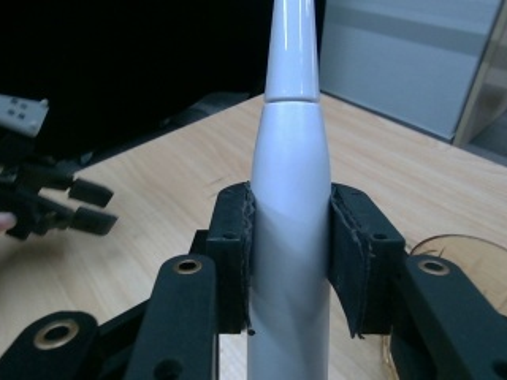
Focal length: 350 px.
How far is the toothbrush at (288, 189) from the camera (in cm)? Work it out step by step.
Actual size ≈ 2.2 cm
Edges: (252, 189), (330, 190)
Size in pixels = sqrt((330 - 252)^2 + (190 - 189)^2) = 78 px
Distance = focal length * actual size / size in pixels = 350 * 2.2 / 78 = 9.9 cm
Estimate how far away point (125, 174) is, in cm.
45.1
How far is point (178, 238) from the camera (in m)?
0.361
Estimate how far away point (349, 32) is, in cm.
149.7
